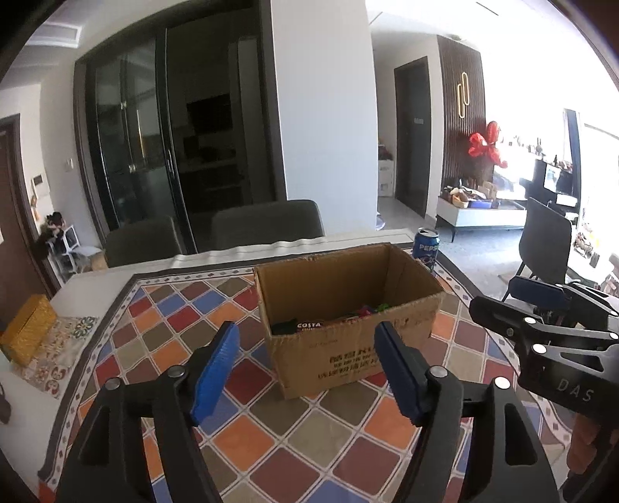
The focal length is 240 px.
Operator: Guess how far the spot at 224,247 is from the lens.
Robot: Its depth is about 0.8m.
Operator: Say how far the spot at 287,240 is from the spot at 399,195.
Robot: Somewhere around 3.2m.
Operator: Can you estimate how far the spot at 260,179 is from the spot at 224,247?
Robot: The distance is about 0.9m.
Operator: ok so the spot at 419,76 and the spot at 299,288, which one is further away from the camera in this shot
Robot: The spot at 419,76 is farther.
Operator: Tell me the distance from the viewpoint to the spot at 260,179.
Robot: Roughly 1.5m from the viewpoint.
